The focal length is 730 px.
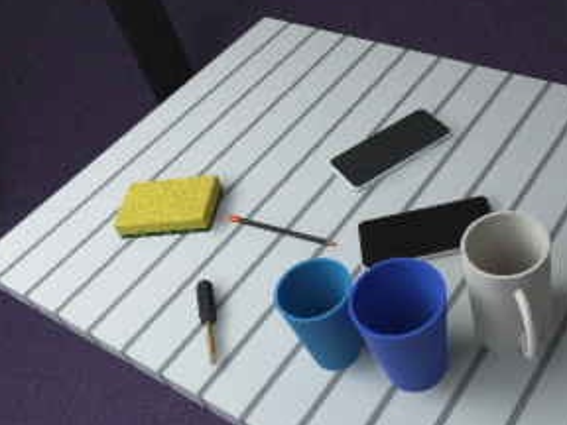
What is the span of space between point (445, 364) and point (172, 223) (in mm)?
366

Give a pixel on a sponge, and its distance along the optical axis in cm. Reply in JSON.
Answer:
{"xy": [170, 207], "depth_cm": 87.6}

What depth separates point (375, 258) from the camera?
0.756m

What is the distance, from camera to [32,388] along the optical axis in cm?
173.0

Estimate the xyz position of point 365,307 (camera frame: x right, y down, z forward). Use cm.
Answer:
(7.0, 8.2, 62.9)

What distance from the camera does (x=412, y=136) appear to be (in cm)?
87.0

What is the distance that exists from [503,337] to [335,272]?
0.159 meters

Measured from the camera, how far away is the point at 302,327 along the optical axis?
62.8 cm

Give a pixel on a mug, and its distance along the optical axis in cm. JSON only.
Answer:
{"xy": [504, 296], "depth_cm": 58.1}

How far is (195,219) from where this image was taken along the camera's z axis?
852 mm

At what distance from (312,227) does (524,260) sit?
0.851 feet

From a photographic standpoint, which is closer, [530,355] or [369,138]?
[530,355]

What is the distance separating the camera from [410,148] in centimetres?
85.6

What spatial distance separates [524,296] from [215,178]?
43.6cm

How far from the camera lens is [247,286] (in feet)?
2.598

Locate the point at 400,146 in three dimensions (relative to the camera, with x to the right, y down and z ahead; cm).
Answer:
(13.8, -7.8, 86.3)

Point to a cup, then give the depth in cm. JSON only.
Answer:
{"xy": [402, 309], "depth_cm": 65.7}

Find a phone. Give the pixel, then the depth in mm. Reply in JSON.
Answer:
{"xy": [420, 231], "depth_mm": 763}

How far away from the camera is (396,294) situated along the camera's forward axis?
64.5 cm
